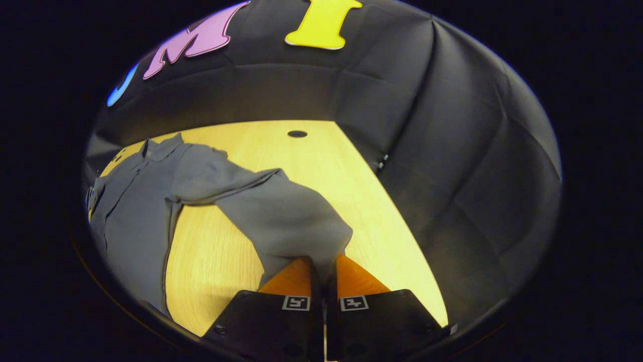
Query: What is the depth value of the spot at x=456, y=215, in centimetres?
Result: 37.5
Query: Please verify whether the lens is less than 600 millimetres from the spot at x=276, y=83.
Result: Yes.
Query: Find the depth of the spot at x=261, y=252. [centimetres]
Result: 14.4
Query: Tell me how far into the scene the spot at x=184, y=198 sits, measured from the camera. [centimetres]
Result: 17.1
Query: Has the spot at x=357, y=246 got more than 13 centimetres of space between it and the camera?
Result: Yes.
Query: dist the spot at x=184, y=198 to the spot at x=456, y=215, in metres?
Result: 0.668
